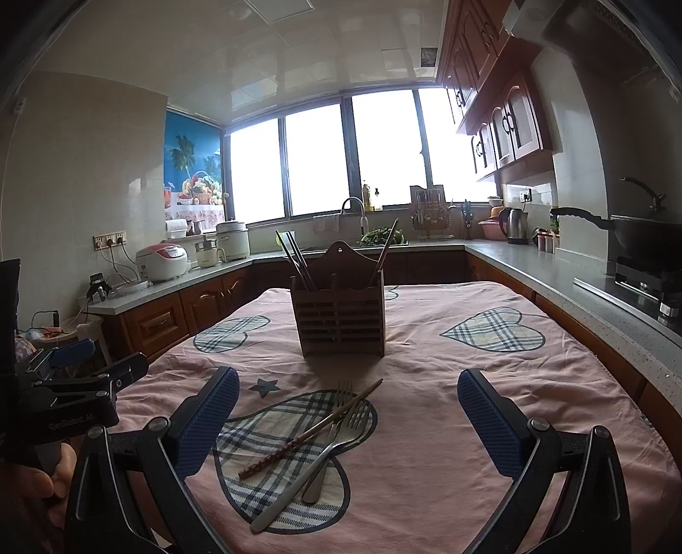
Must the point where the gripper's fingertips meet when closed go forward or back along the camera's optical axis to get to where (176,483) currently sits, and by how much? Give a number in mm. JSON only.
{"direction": "back", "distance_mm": 87}

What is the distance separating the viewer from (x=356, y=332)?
422mm

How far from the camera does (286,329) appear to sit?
1.852ft

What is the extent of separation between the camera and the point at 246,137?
2.326m

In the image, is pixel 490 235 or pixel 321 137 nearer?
pixel 490 235

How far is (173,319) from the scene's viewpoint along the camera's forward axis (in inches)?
42.97

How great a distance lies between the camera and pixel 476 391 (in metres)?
0.090

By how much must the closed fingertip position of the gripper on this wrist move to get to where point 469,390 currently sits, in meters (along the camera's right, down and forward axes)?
(0.050, 0.005, -0.033)

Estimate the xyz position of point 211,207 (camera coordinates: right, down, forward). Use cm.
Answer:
(-133.6, -84.0, 225.0)

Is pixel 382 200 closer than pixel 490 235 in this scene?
No

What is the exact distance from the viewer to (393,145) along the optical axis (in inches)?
81.74

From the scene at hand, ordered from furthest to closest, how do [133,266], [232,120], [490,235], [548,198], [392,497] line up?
1. [232,120]
2. [490,235]
3. [133,266]
4. [548,198]
5. [392,497]

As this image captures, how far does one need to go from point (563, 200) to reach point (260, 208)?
8.319 feet

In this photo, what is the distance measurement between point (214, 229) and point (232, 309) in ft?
3.942

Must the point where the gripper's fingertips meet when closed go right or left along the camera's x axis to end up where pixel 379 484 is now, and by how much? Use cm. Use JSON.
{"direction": "right", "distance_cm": 2.7}

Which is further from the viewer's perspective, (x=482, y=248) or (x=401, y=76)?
(x=401, y=76)

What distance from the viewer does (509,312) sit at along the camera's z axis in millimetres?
491

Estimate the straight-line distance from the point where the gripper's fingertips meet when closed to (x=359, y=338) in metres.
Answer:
0.298

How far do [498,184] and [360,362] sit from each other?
2.259m

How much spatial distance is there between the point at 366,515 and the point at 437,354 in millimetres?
290

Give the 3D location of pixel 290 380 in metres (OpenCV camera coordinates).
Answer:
(-0.082, 0.129, 0.364)

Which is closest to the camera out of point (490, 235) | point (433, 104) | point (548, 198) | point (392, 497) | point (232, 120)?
point (392, 497)

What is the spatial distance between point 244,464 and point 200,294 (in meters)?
1.300

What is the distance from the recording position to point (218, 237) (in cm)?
181.8

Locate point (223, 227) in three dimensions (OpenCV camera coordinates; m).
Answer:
(-0.946, -0.499, 1.829)

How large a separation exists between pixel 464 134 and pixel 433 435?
223.0cm

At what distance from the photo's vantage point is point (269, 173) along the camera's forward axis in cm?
238.2
